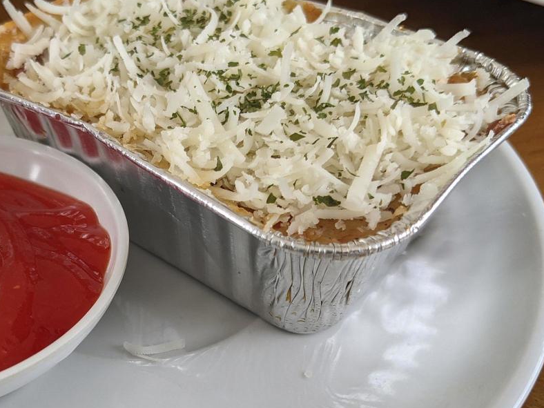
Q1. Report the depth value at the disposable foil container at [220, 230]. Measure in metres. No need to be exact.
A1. Roughly 0.25 m from the viewpoint.

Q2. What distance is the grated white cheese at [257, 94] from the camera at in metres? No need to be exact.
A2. It's 0.27 m away.

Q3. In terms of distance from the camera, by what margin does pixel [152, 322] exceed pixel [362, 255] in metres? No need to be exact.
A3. Pixel [152, 322] sits 0.04 m further back.

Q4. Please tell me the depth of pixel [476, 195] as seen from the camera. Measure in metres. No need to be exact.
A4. Approximately 0.28 m.

